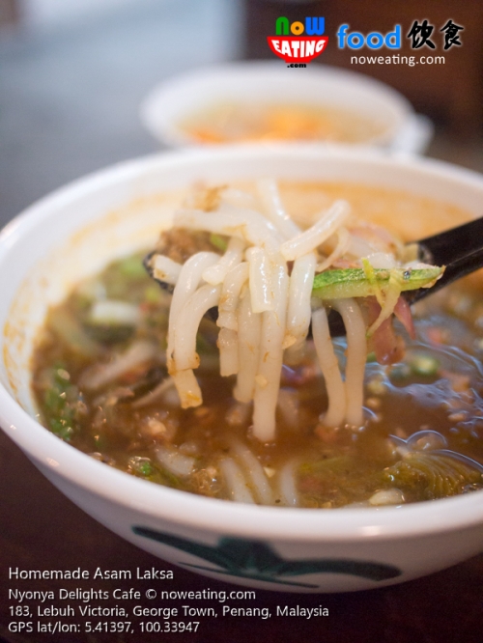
Could you tell me the width of the white rice noodle @ x=270, y=357?
=> 6 millimeters
Which sits closer to the camera, the white rice noodle @ x=270, y=357 or the blurred bowl in background @ x=282, y=108, in this frame?
=> the white rice noodle
From the image, estimate how long the blurred bowl in background @ x=282, y=108 really is.
=> 148 millimeters
